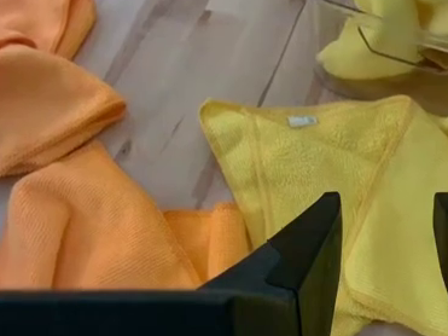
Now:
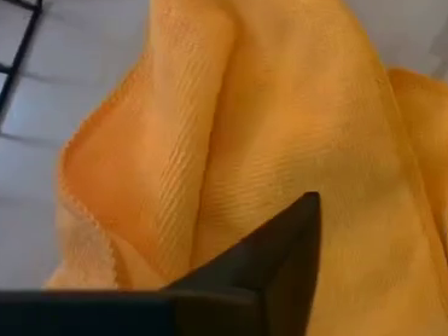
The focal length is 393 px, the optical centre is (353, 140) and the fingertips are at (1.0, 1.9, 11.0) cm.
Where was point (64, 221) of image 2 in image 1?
out of view
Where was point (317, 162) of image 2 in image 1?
[125, 268]
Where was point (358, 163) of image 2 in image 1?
[149, 263]
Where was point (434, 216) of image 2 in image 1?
[201, 281]
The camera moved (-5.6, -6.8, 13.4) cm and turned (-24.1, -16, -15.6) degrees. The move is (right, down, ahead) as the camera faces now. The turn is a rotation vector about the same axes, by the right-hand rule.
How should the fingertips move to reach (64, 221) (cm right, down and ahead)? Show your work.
Match in image 1: out of view, so can't triangulate
Depth by eye ≈ 12.6 cm
Right of the camera ≈ -9.4 cm
Down from the camera ≈ 2.7 cm
Offset = (right, down, depth) − fingertips = (-9.4, 2.7, 12.6) − (1.0, 1.9, 11.0) = (-10.4, 0.8, 1.6) cm
Would the fingertips close on that exact spot? no
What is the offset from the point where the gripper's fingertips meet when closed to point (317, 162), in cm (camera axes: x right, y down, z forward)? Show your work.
Match in image 1: (125, 268)
Lens distortion: small
Without the rotation = (125, 268) rotated by (24.1, 16, 15.6) degrees = (255, 51)
Parallax in y = 51 − 162 = -111 px
Pixels from centre = 51 − 140 = -89 px
Depth = (focal length × move down − pixels from centre × move ahead) / parallax = (393 × (-6.8) − (-89) × 13.4) / (-111) = (-2672.4 − (-1192.6)) / (-111) = -1479.8 / (-111) = 13.3 cm
Right of the camera = (x − centre x) × depth / focal length = (317 − 353) × 13.3 / 393 = -1.2 cm
Down from the camera = (y − centre y) × depth / focal length = (162 − 140) × 13.3 / 393 = 0.7 cm
Offset = (right, down, depth) − fingertips = (-1.2, 0.7, 13.3) − (1.0, 1.9, 11.0) = (-2.2, -1.2, 2.3) cm
Would the fingertips close on that exact spot? no
